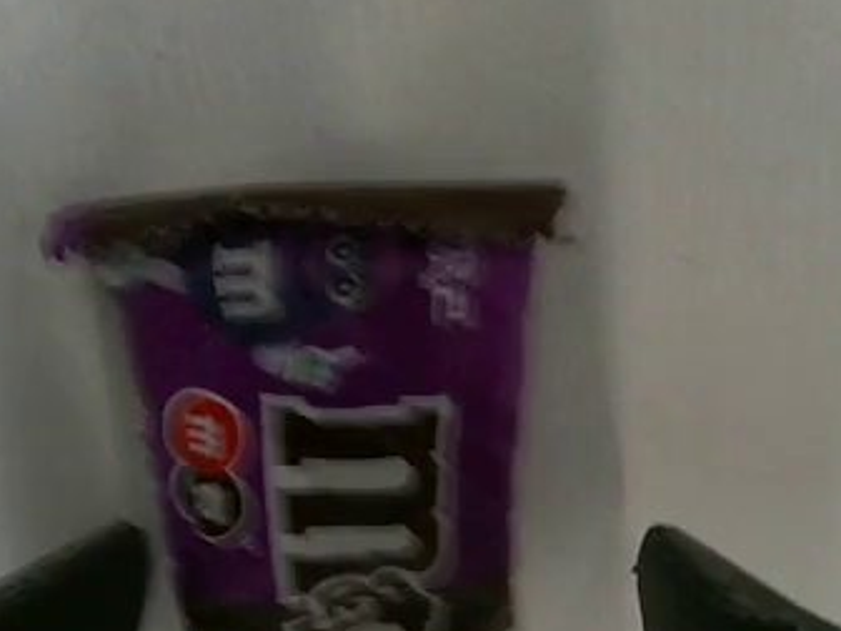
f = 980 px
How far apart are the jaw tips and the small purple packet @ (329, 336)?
~44 millimetres
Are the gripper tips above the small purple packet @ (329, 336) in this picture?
no
